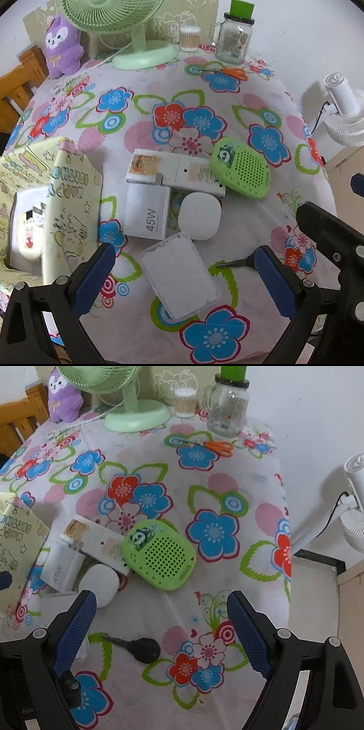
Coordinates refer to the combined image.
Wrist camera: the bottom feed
Operator: Would you say the speaker seen at (159, 554) is wider than 9 inches?
Robot: no
Operator: Can you measure the black-handled key seen at (137, 648) to the speaker seen at (159, 554)? In inches, please. Digits only.
Robot: 4.7
